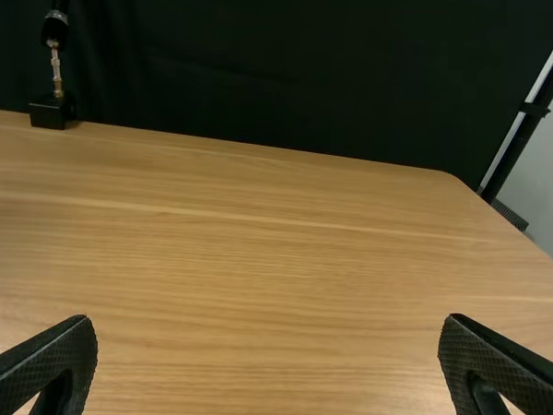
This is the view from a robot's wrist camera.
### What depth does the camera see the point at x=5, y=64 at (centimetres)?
60.0

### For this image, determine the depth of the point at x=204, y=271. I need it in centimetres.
33.3

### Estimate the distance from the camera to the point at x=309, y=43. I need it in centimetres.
65.0

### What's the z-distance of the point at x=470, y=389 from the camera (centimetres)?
8.3

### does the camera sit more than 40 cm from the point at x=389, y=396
Nope.

